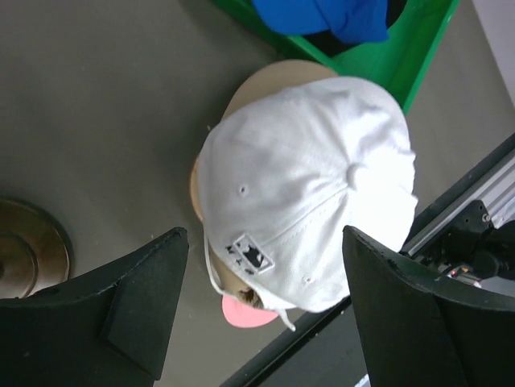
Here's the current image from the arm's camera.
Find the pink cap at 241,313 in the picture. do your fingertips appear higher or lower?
higher
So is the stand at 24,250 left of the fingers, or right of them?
left
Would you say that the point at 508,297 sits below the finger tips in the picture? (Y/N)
Y
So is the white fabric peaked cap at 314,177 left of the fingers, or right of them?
right
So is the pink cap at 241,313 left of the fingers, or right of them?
left
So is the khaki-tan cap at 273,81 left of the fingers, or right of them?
right
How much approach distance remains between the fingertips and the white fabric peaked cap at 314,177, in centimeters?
4.9
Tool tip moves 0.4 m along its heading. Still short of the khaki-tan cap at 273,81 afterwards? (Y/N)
N
